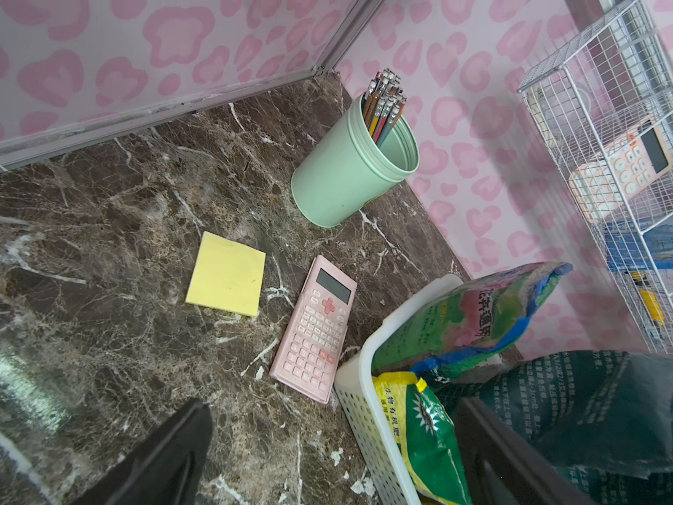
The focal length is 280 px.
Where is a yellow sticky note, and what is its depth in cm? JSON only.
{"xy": [229, 269], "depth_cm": 32.0}
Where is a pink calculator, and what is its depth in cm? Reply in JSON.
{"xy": [304, 364], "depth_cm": 33.1}
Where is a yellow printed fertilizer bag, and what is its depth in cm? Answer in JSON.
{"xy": [416, 417], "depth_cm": 26.8}
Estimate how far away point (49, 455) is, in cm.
20.3
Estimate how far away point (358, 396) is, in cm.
30.5
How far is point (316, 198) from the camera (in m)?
0.40
